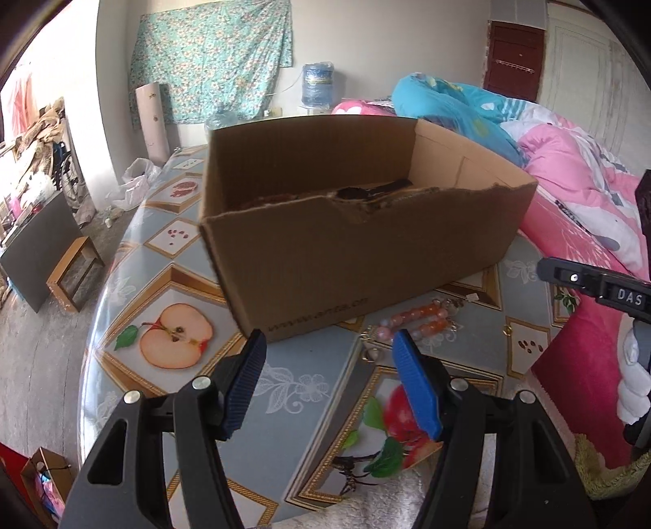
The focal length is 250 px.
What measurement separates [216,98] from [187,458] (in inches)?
90.41

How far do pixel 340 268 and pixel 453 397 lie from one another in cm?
10.2

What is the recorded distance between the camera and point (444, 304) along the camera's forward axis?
0.22 metres

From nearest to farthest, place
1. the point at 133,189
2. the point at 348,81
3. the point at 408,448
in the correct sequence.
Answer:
the point at 408,448, the point at 133,189, the point at 348,81

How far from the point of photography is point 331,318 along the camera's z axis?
0.632ft

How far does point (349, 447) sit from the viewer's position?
0.13 meters

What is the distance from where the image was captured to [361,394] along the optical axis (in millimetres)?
162

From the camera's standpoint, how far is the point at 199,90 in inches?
56.78

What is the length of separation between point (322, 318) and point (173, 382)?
5.13 inches

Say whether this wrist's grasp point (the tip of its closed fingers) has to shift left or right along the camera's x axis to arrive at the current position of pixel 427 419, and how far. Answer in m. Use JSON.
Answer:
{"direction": "right", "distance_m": 0.033}

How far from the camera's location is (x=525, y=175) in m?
0.19

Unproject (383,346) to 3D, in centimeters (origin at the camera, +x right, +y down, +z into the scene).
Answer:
(4.6, 5.7, 19.0)

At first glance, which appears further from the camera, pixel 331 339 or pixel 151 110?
pixel 151 110

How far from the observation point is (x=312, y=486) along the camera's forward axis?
0.12m

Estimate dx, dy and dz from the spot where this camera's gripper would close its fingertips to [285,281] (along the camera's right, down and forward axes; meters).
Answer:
(-0.023, -0.031, 0.013)

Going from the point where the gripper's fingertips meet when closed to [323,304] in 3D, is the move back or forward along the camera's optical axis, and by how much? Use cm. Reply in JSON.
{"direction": "forward", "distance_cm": 4.5}

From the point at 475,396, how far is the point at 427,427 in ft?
0.06

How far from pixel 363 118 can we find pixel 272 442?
37.4 centimetres

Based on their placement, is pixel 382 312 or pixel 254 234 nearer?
pixel 254 234

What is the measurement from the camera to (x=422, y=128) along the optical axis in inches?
12.47

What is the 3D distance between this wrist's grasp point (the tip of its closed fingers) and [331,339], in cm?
6.5

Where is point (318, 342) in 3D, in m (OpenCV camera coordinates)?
(-0.005, 0.053, 0.191)

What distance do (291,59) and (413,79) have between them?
1.70m

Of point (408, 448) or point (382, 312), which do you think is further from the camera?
point (382, 312)

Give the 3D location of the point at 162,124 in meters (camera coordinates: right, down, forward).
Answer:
(-1.283, -1.176, 1.395)

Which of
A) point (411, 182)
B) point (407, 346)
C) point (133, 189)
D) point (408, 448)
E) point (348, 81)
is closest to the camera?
point (407, 346)

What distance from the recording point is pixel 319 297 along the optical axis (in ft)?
0.55
